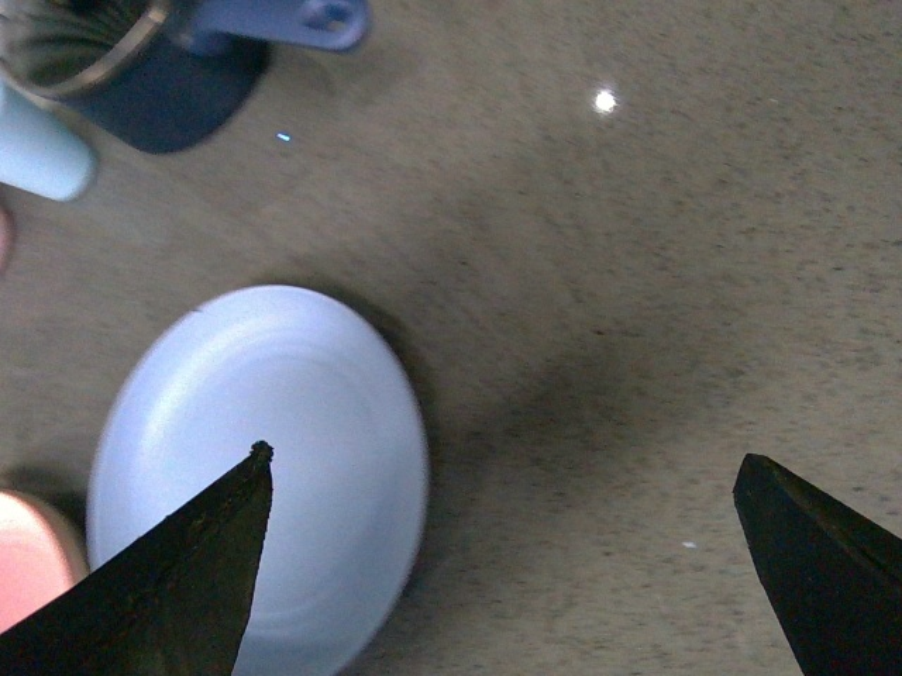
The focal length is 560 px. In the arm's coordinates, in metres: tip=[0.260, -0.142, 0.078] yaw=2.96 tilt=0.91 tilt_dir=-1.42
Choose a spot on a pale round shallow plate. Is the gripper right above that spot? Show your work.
Pale round shallow plate: at (276, 365)
Spot straight below the gripper: (618, 509)
Gap right in the picture ≈ -0.188 m
Gap up in the picture ≈ 0.082 m
Picture right, in the arm's axes = (cos(yaw), sin(yaw)) = (cos(2.96), sin(2.96)) = (-0.984, 0.181)
Picture up, in the arm's axes = (-sin(yaw), cos(yaw)) = (-0.181, -0.984)
Move = gap right × picture right + gap up × picture up = -0.188 × (-0.984, 0.181) + 0.082 × (-0.181, -0.984) = (0.170, -0.115) m
New position = tip + move = (0.260, -0.142) + (0.170, -0.115) = (0.430, -0.257) m
Distance to move = √(0.170² + (-0.115)²) = 0.205 m
Lined up (within 0.02 m)? 0.205 ≥ 0.02, so no
